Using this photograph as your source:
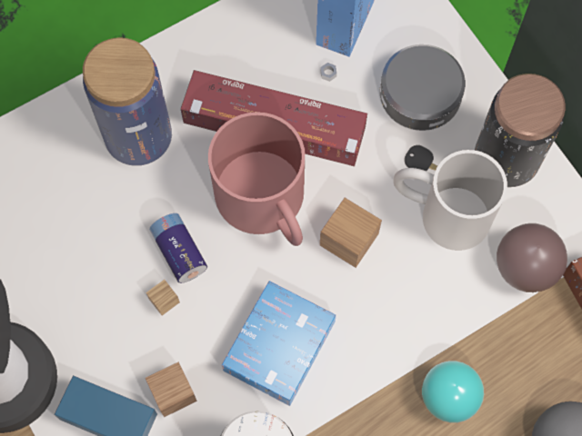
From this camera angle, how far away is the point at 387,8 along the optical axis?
1.248 metres

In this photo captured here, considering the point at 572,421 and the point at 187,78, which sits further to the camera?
the point at 187,78

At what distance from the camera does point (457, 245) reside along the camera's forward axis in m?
1.142

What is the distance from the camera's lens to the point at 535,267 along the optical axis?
1.086m

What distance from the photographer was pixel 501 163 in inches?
44.30

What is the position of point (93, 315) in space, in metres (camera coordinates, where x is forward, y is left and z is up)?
(1.134, 0.192, -0.095)

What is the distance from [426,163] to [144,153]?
0.284 metres

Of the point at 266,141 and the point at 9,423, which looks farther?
the point at 266,141

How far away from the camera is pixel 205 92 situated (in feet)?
3.852

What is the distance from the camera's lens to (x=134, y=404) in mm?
1074

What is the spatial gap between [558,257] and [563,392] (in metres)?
0.131

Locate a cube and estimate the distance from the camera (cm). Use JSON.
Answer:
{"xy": [350, 232], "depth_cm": 111.7}

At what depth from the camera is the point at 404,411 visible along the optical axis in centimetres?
110.4

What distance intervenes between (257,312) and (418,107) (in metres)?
0.264

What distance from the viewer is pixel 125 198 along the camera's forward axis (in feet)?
3.854

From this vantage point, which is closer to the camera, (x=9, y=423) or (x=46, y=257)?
(x=9, y=423)

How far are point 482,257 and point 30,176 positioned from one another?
46.0cm

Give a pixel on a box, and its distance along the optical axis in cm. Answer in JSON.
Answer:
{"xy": [306, 114], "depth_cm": 116.6}

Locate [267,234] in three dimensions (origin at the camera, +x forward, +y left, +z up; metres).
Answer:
(1.162, 0.023, -0.017)
